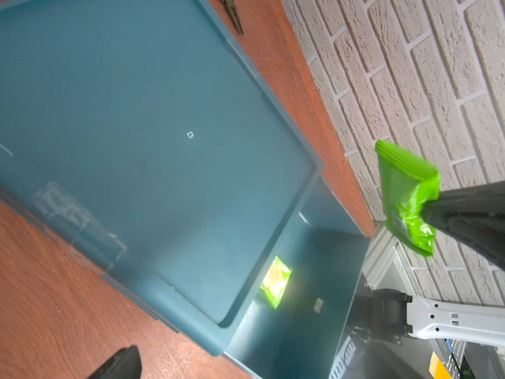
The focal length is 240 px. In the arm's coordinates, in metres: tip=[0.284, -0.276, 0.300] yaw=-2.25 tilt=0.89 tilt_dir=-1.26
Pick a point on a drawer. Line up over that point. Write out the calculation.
Drawer: at (311, 341)
Going straight down, the gripper lands at: (196, 327)
Offset right in the image ≈ 0.135 m
Offset up in the image ≈ -0.032 m
Image right, in the arm's axes = (cos(yaw), sin(yaw)) = (cos(-2.25), sin(-2.25)) = (-0.628, -0.778)
Image up, in the arm's axes = (-sin(yaw), cos(yaw)) = (0.778, -0.628)
Move = offset right * image right + offset up * image up = 0.135 * (-0.628, -0.778) + (-0.032) * (0.778, -0.628) = (-0.110, -0.085) m
Goal = tip + move = (0.284, -0.276) + (-0.110, -0.085) = (0.174, -0.361) m
Distance to move = sqrt((-0.110)^2 + (-0.085)^2) = 0.139 m
Lined up to begin with (within 0.02 m)? 0.139 >= 0.02, so no
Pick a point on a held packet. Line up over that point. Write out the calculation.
Held packet: at (404, 195)
Going straight down, the gripper lands at: (196, 327)
Offset right in the image ≈ 0.106 m
Offset up in the image ≈ 0.074 m
Image right, in the arm's axes = (cos(yaw), sin(yaw)) = (cos(-2.25), sin(-2.25)) = (-0.628, -0.778)
Image up, in the arm's axes = (-sin(yaw), cos(yaw)) = (0.778, -0.628)
Move = offset right * image right + offset up * image up = 0.106 * (-0.628, -0.778) + 0.074 * (0.778, -0.628) = (-0.009, -0.129) m
Goal = tip + move = (0.284, -0.276) + (-0.009, -0.129) = (0.275, -0.405) m
Distance to move = sqrt((-0.009)^2 + (-0.129)^2) = 0.129 m
Lined up to begin with (within 0.02 m)? 0.129 >= 0.02, so no
